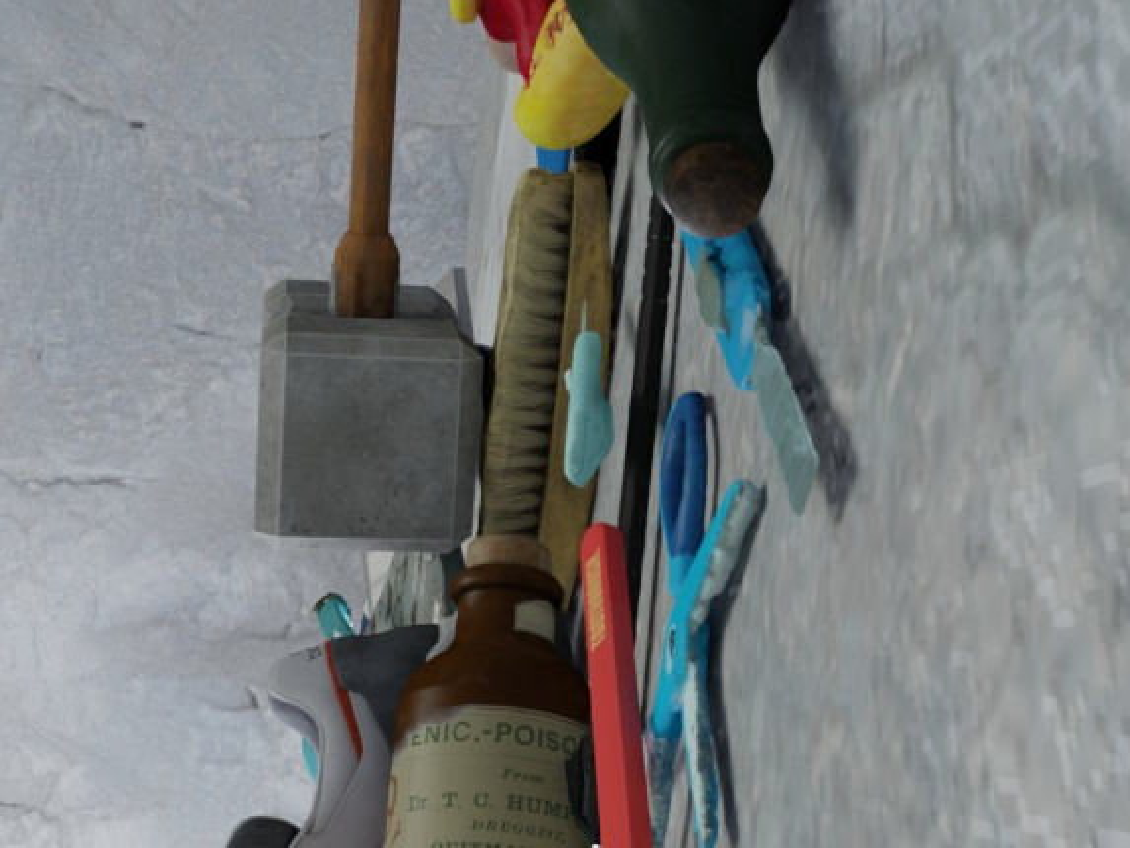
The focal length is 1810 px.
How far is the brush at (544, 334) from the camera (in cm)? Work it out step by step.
Edges: (595, 162), (552, 571)
True size parallel to the image plane ~ 15.9 cm
Size in pixels = sqrt((595 - 552)**2 + (571 - 162)**2) = 411 px
Depth = focal length * true size / size in pixels = 1810 * 15.9 / 411 = 70.0 cm
